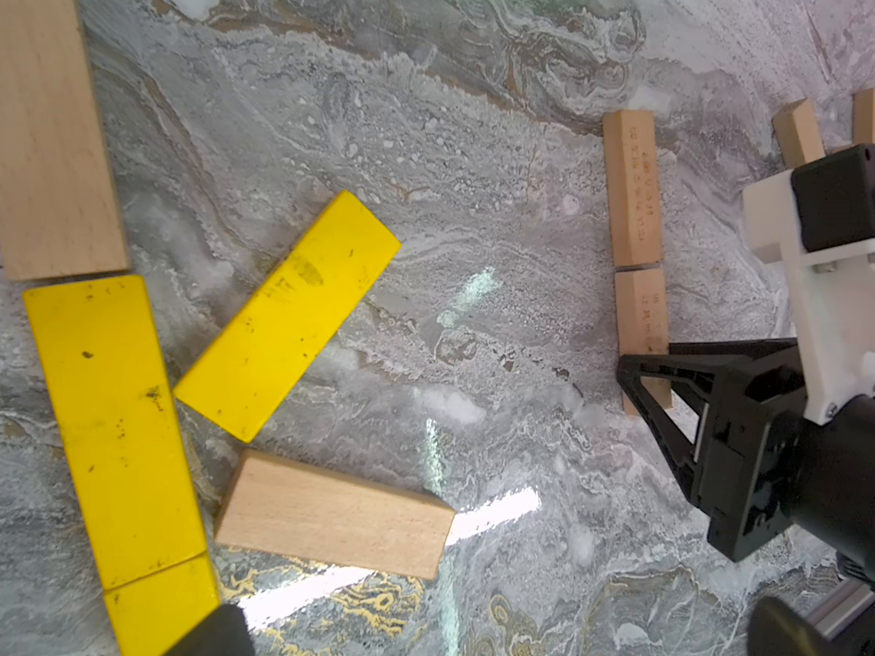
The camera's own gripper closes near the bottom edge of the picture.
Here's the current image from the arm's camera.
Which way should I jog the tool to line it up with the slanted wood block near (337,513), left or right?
left
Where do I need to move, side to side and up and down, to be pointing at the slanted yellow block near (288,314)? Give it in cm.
7.6 cm left and 1.0 cm up
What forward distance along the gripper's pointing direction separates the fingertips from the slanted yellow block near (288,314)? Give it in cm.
10.6 cm
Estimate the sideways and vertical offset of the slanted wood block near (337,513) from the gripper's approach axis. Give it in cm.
6.2 cm left and 5.9 cm down
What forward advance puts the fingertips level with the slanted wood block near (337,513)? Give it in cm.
8.5 cm
